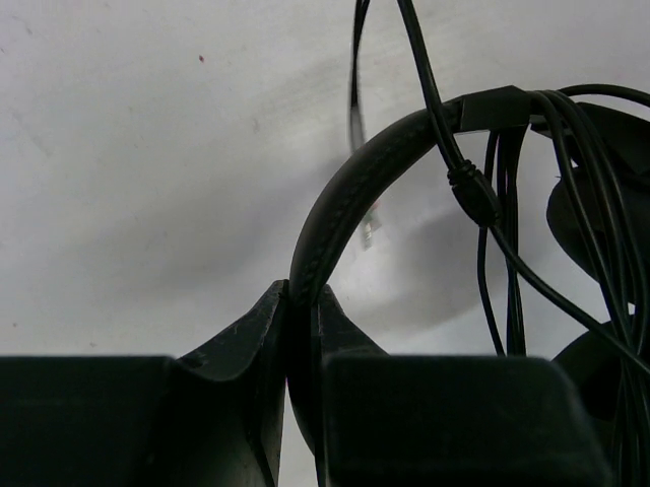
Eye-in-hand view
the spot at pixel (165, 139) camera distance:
22 centimetres
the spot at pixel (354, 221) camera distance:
12 centimetres
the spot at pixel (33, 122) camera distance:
22 centimetres
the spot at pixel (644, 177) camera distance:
12 centimetres
